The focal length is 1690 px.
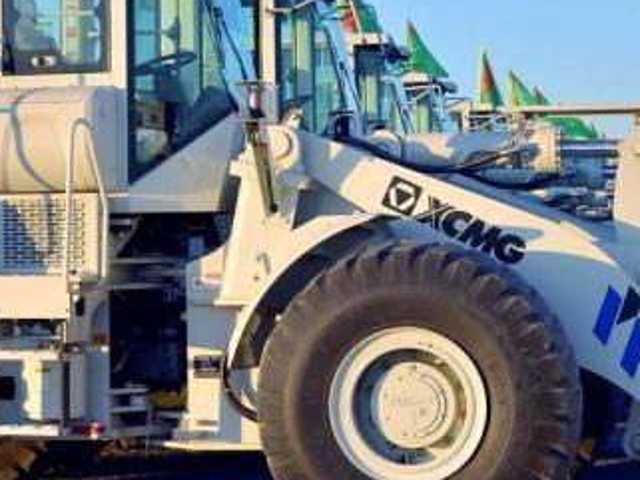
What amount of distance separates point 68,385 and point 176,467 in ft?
11.7

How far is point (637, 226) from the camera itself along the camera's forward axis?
27.8 feet

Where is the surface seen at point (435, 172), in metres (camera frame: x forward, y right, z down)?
(8.85, 0.61, -0.36)

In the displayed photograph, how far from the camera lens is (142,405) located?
8.72 meters

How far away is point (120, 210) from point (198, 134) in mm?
584

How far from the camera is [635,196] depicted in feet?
27.8

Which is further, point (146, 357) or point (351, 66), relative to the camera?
point (351, 66)

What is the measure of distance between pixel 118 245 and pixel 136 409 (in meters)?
0.86

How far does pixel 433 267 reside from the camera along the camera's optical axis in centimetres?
777

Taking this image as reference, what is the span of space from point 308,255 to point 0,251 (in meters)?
1.63

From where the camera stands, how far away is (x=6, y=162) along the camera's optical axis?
8767 millimetres

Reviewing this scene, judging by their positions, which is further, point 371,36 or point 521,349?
point 371,36

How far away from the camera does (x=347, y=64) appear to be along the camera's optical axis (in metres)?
14.7

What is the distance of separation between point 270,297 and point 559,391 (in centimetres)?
163

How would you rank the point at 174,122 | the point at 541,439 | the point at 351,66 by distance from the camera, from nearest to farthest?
the point at 541,439
the point at 174,122
the point at 351,66

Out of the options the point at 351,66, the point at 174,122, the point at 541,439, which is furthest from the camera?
the point at 351,66

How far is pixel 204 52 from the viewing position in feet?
29.7

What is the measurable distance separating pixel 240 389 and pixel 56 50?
206 centimetres

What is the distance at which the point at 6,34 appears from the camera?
354 inches

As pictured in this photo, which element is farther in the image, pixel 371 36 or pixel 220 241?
pixel 371 36

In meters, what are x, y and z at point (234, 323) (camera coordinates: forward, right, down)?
(8.57, -0.43, 0.42)

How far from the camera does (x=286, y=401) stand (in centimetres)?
787

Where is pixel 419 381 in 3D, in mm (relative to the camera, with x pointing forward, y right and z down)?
(7845, 463, 656)
